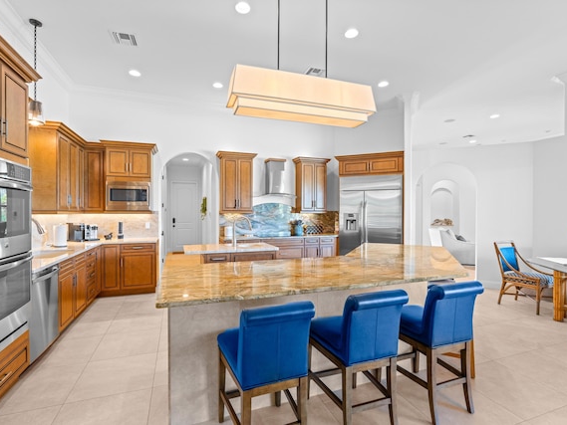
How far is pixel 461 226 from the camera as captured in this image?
34.0 ft

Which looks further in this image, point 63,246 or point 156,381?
point 63,246

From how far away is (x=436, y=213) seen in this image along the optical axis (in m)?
11.7

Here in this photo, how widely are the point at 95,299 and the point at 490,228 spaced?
6.90 metres

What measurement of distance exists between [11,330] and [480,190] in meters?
6.99

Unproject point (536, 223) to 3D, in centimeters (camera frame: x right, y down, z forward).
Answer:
(413, 18, 526)

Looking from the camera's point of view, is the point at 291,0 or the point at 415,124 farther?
the point at 415,124

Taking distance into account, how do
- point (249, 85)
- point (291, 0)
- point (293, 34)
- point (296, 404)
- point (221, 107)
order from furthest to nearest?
point (221, 107)
point (293, 34)
point (291, 0)
point (249, 85)
point (296, 404)

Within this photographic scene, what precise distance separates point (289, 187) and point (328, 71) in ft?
8.11

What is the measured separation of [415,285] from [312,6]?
2.78 m

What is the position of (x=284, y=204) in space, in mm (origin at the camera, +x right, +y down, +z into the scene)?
(14, -164, 6472)

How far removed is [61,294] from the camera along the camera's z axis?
3.20 metres

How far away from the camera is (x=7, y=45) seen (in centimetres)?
211

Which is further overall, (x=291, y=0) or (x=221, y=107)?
(x=221, y=107)

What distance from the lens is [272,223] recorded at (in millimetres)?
6422

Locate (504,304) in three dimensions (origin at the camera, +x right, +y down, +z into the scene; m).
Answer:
(3.34, 1.39, 4.85)

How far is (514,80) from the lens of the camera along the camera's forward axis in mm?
4658

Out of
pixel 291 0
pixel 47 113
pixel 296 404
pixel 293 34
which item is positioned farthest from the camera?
pixel 47 113

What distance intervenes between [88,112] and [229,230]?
303cm

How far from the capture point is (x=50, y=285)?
9.63 ft

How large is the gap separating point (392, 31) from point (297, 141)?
10.6 feet

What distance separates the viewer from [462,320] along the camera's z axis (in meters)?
2.09

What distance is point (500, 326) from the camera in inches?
153
